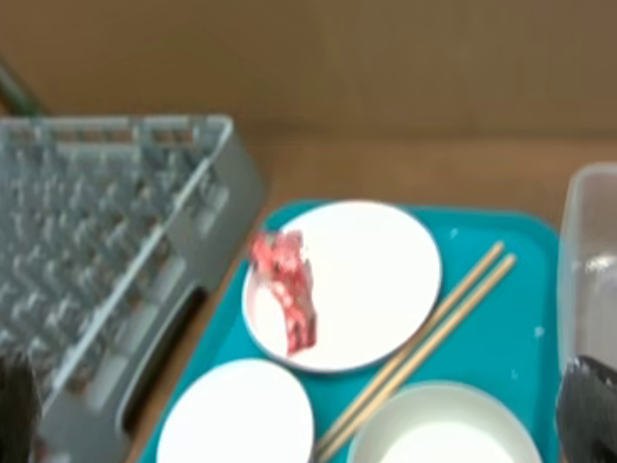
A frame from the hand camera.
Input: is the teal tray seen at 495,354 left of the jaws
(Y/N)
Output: N
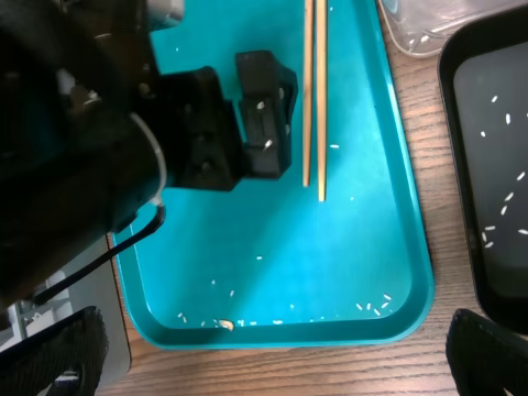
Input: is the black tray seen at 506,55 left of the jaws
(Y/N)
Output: N
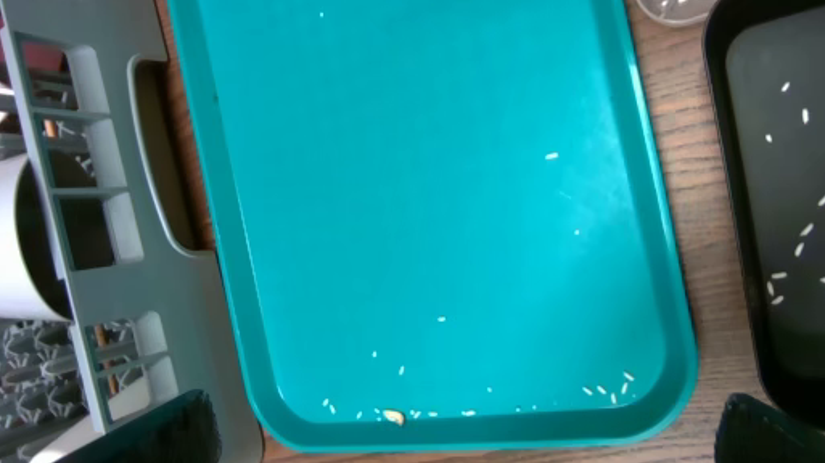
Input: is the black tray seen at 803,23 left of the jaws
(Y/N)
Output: N
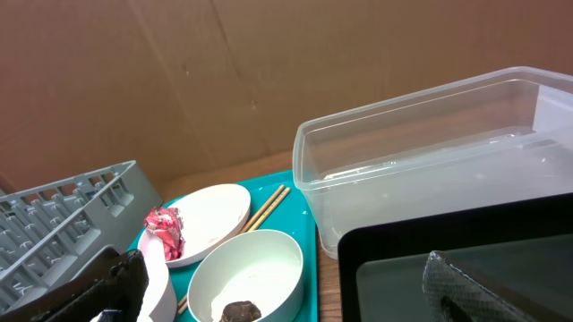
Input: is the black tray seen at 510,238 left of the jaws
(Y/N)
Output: N
